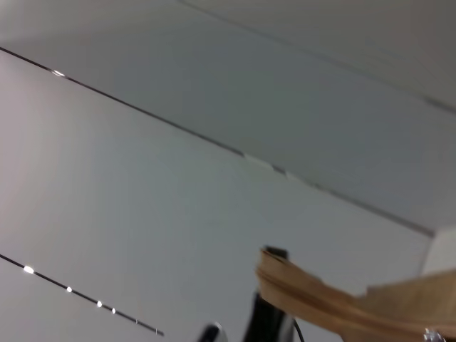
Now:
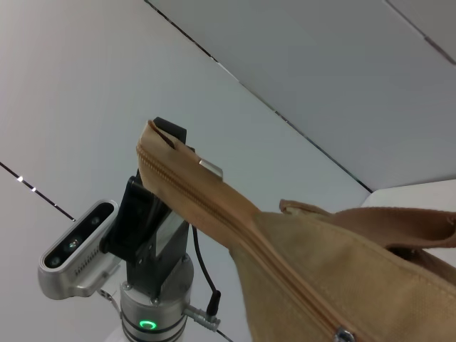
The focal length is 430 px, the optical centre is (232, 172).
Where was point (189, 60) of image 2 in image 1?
[225, 160]
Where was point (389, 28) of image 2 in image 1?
[390, 92]
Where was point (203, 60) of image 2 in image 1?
[237, 156]
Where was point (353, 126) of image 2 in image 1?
[392, 177]
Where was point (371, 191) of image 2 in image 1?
[432, 234]
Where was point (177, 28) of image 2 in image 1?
[208, 137]
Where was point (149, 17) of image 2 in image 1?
[183, 135]
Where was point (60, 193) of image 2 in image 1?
[144, 311]
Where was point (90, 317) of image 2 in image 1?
out of view
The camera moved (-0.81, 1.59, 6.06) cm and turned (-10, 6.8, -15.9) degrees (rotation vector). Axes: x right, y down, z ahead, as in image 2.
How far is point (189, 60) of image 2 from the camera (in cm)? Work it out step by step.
Same point in image 1: (225, 160)
Lens distortion: small
Without the rotation = (225, 160) rotated by (10, -6.8, 15.9) degrees = (188, 75)
Parallax in y = 75 - 60 = 15 px
Pixels from centre = 75 - 172 = -97 px
Depth = (focal length * move down - pixels from centre * move ahead) / parallax = (430 * 1.59 - (-97) * 6.06) / 15 = (683.7 - (-587.82)) / 15 = 1271.52 / 15 = 84.8 cm
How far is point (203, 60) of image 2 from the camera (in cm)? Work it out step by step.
Same point in image 1: (237, 156)
Lens distortion: small
Without the rotation = (237, 156) rotated by (10, -6.8, 15.9) degrees = (201, 75)
Parallax in y = 75 - 60 = 15 px
Pixels from centre = 75 - 172 = -97 px
Depth = (focal length * move down - pixels from centre * move ahead) / parallax = (430 * 1.59 - (-97) * 6.06) / 15 = (683.7 - (-587.82)) / 15 = 1271.52 / 15 = 84.8 cm
